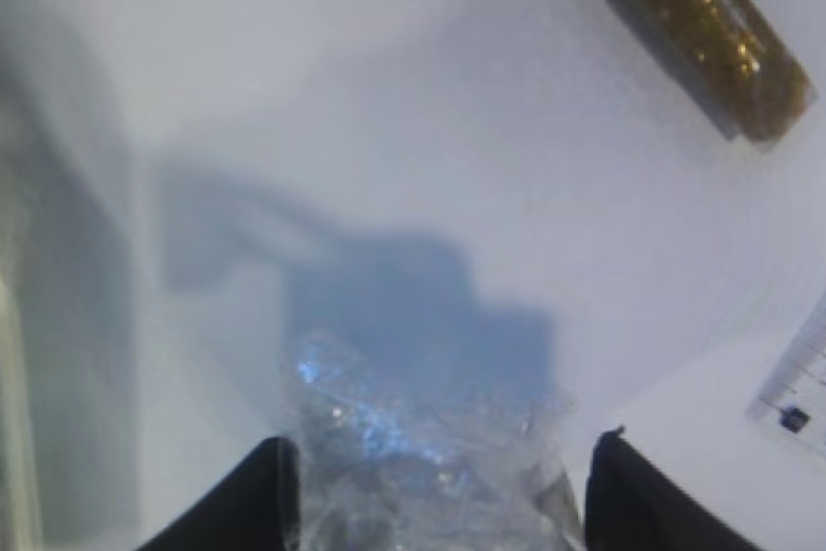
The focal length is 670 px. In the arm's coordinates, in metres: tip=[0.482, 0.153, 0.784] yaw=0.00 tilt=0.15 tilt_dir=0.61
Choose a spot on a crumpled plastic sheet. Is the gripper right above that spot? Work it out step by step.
Crumpled plastic sheet: pixel (430, 536)
Going straight down, the gripper lands at: (441, 476)
Gap right in the image: about -0.003 m
Gap up in the image: about -0.009 m
Image right, in the arm's axes = (cos(yaw), sin(yaw)) = (cos(0.00), sin(0.00)) = (1.000, 0.000)
Image up, in the arm's axes = (-sin(yaw), cos(yaw)) = (0.000, 1.000)
Move = gap right * image right + gap up * image up = -0.003 * (1.000, 0.000) + (-0.009) * (0.000, 1.000) = (-0.003, -0.009) m
Goal = tip + move = (0.482, 0.153) + (-0.003, -0.009) = (0.479, 0.144) m
Length of the move = sqrt((-0.003)^2 + (-0.009)^2) = 0.009 m
Lined up (within 0.02 m)? 0.009 < 0.02, so yes
